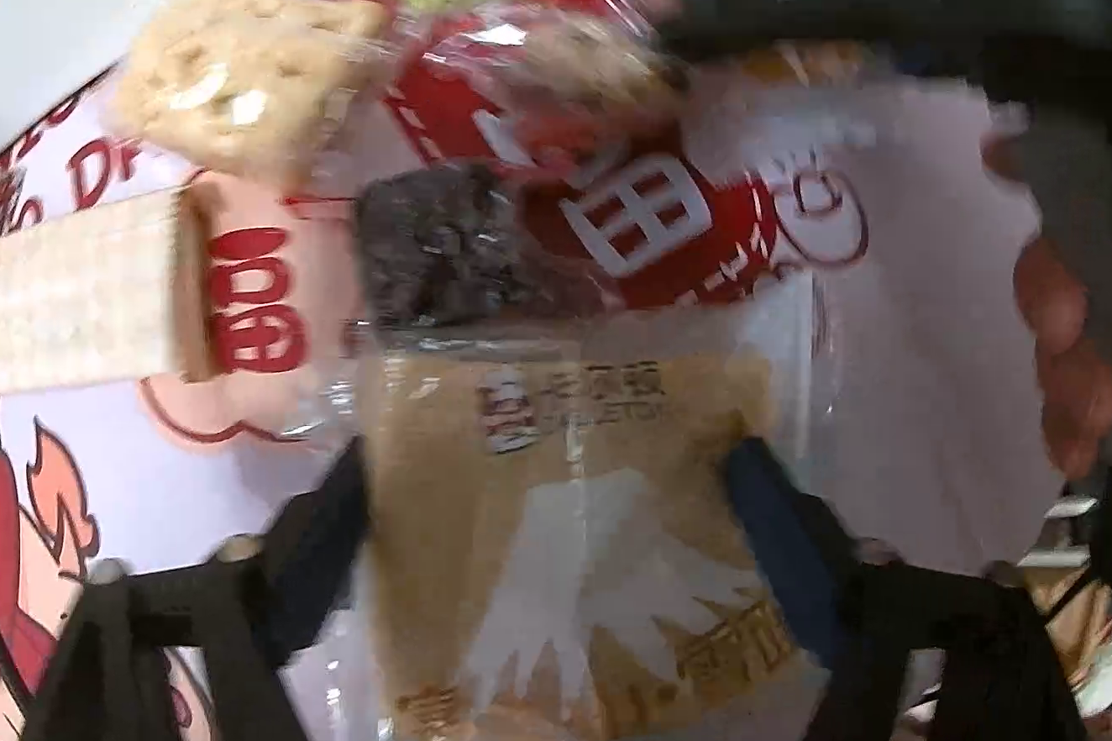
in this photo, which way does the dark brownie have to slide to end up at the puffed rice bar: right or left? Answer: Left
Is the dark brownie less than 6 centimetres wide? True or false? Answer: True
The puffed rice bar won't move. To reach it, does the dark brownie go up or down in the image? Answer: Up
